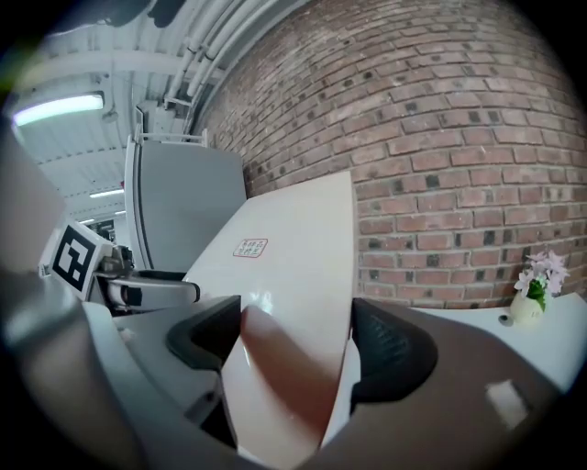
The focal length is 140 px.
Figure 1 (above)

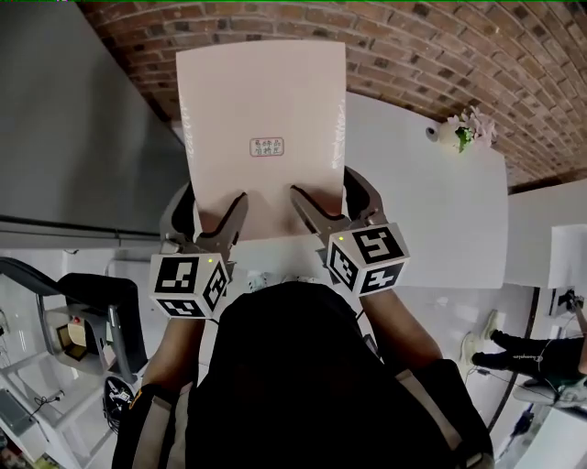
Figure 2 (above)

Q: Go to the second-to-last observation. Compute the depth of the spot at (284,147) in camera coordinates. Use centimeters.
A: 57 cm
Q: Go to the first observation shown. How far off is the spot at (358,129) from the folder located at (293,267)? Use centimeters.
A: 50 cm
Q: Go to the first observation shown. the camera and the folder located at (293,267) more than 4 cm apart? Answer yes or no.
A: yes
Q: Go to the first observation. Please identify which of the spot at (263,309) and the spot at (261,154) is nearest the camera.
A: the spot at (263,309)
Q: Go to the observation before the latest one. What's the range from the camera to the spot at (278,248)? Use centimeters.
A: 12 cm
